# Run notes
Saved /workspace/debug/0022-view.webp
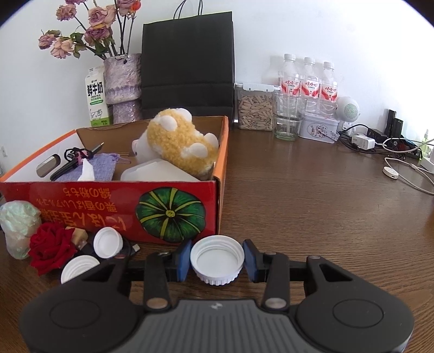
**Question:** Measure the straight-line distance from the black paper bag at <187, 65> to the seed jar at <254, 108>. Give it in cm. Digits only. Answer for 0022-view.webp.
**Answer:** 21.2

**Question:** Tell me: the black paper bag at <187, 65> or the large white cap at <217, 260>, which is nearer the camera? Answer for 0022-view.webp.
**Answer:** large white cap

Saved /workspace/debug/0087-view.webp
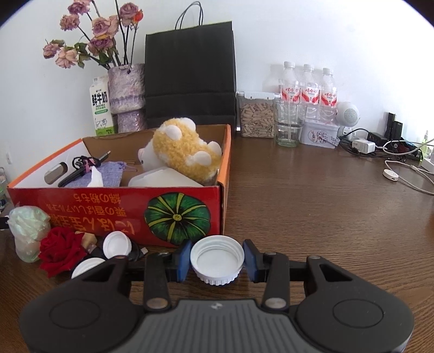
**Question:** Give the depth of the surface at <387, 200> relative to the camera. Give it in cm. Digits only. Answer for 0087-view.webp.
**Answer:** 25.2

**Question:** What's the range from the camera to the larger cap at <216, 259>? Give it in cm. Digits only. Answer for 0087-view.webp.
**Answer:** 13.2

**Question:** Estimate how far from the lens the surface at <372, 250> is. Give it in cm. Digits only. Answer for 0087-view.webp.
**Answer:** 17.0

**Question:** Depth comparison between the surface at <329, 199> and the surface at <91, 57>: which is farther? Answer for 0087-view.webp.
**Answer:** surface at <91, 57>

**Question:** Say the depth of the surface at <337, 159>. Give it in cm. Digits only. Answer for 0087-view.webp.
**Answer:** 39.9

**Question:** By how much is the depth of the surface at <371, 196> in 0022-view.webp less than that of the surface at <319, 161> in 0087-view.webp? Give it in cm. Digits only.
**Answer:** 13.7

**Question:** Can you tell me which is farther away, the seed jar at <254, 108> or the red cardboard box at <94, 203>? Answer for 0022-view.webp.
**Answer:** seed jar

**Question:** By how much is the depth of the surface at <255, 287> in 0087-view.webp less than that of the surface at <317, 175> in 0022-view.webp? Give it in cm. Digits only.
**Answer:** 15.1

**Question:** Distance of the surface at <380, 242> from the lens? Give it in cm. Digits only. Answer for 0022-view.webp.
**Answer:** 17.3

